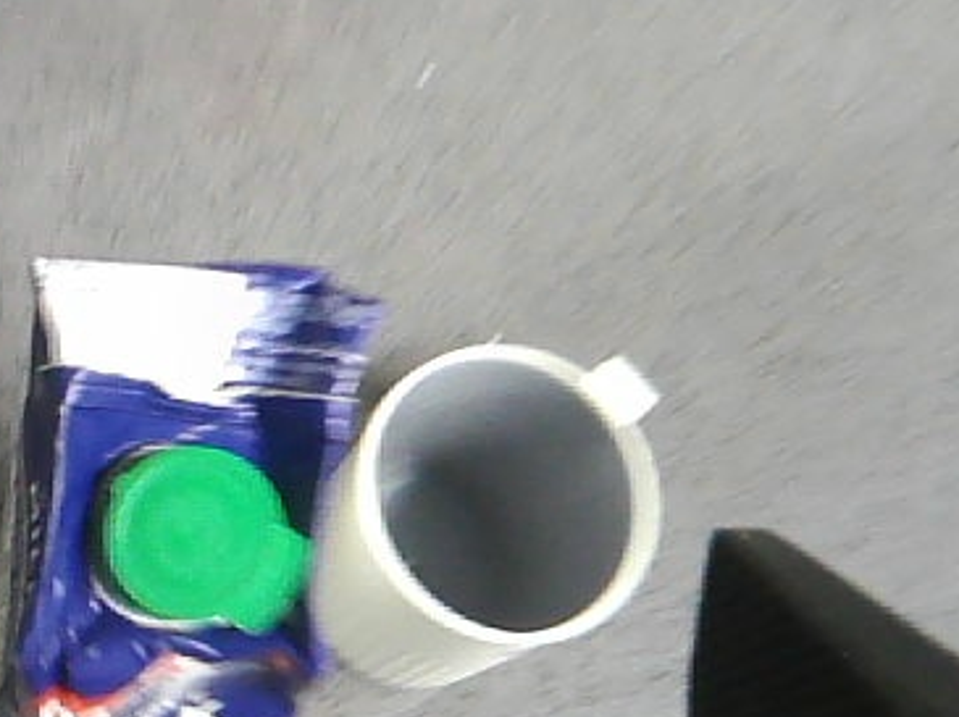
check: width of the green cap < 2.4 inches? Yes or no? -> yes
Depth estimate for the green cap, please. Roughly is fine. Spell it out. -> nine inches
